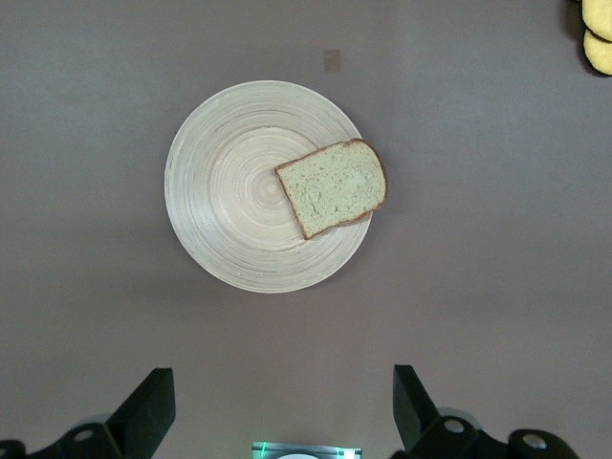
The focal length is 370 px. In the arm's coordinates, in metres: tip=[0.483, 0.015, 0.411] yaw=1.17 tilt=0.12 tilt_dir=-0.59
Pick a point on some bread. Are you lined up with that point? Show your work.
Bread: at (335, 185)
Spot straight below the gripper: (307, 221)
Gap right in the image ≈ 0.039 m
Gap up in the image ≈ 0.051 m
Image right, in the arm's axes = (cos(yaw), sin(yaw)) = (cos(1.17), sin(1.17)) = (0.390, 0.921)
Image up, in the arm's axes = (-sin(yaw), cos(yaw)) = (-0.921, 0.390)
Move = gap right × image right + gap up × image up = 0.039 × (0.390, 0.921) + 0.051 × (-0.921, 0.390) = (-0.032, 0.056) m
Target = tip + move = (0.483, 0.015) + (-0.032, 0.056) = (0.451, 0.071) m
Length of the move = √((-0.032)² + 0.056²) = 0.064 m
Lined up (within 0.02 m)? 0.064 ≥ 0.02, so no
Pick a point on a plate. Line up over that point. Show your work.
Plate: at (232, 219)
Spot straight below the gripper: (307, 221)
Gap right in the image ≈ -0.114 m
Gap up in the image ≈ 0.000 m
Image right, in the arm's axes = (cos(yaw), sin(yaw)) = (cos(1.17), sin(1.17)) = (0.390, 0.921)
Image up, in the arm's axes = (-sin(yaw), cos(yaw)) = (-0.921, 0.390)
Move = gap right × image right + gap up × image up = -0.114 × (0.390, 0.921) + 0.000 × (-0.921, 0.390) = (-0.044, -0.105) m
Target = tip + move = (0.483, 0.015) + (-0.044, -0.105) = (0.439, -0.090) m
Length of the move = √((-0.044)² + (-0.105)²) = 0.114 m
Lined up before the move (within 0.02 m)? 0.114 ≥ 0.02, so no
